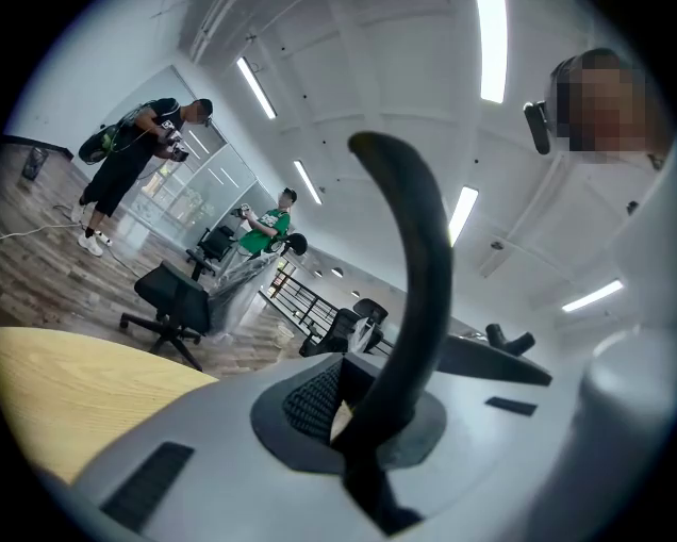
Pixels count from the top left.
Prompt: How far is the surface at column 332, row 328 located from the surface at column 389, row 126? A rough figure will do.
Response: 3.4m

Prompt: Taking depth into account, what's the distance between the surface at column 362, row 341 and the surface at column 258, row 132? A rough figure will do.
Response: 5.0m

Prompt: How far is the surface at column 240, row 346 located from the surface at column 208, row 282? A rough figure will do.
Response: 1.8m

